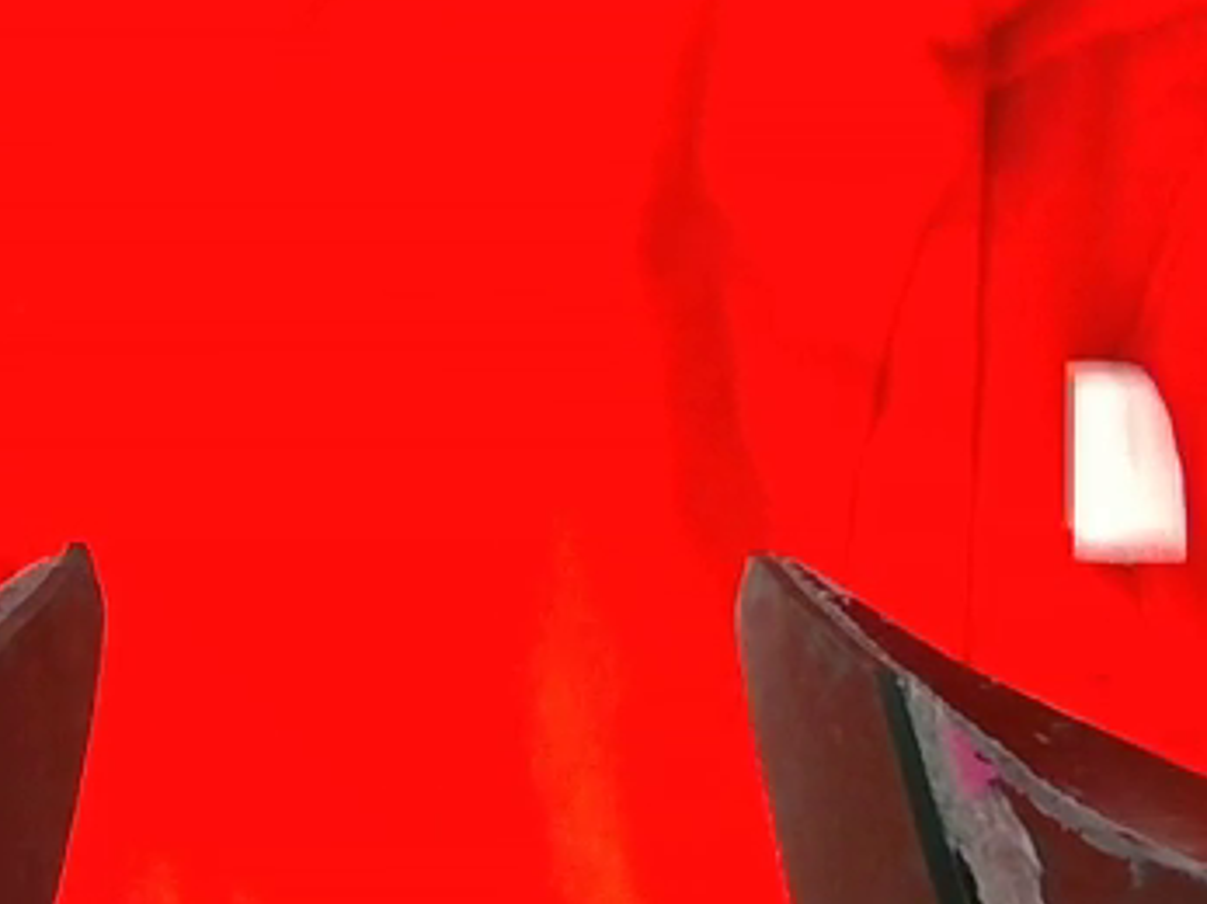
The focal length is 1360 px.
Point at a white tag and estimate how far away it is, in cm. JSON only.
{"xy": [1125, 474], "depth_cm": 20.0}
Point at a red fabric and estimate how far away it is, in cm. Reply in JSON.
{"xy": [537, 161], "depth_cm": 22.6}
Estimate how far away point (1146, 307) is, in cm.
20.3
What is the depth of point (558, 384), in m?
0.232
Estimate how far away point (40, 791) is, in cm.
12.6
